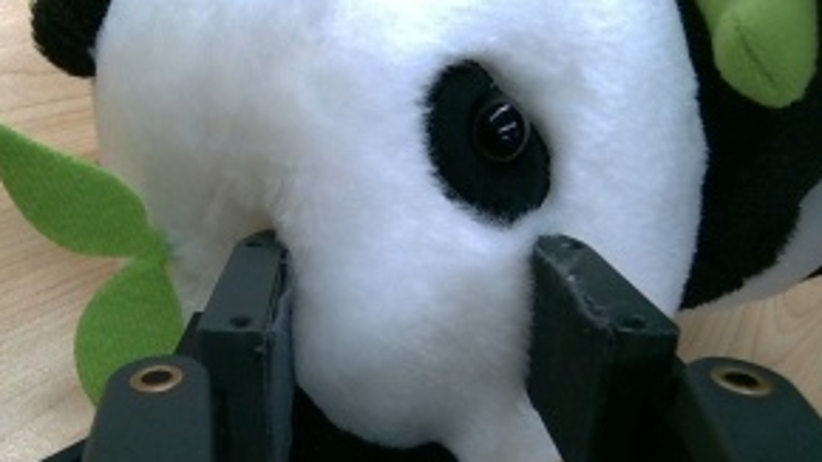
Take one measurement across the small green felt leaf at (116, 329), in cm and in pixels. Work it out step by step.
True size ≈ 2.6 cm
Edge pixels: (74, 358), (173, 293)
Size in the image = √((173 - 74)² + (358 - 293)²) = 118 px
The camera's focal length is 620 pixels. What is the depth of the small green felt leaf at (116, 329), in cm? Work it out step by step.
Distance = focal length · true size / size in the image = 620 · 2.6 / 118 = 13.7 cm
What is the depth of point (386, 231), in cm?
10.7
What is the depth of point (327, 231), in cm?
10.9
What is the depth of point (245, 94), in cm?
11.1
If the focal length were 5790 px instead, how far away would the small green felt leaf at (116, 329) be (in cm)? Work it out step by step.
Distance = focal length · true size / size in the image = 5790 · 2.6 / 118 = 127.6 cm
